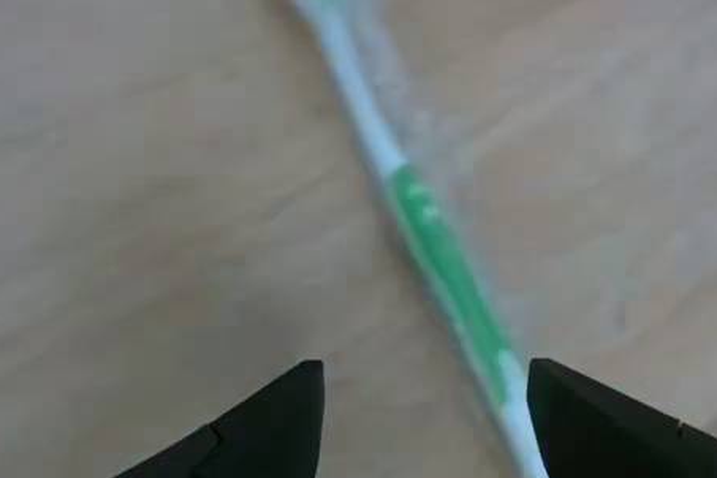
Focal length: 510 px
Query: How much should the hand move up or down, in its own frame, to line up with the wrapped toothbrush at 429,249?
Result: It's 2.1 cm up in the gripper's frame.
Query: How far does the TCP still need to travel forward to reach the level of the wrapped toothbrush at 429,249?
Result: The wrapped toothbrush at 429,249 is 2.4 cm ahead.
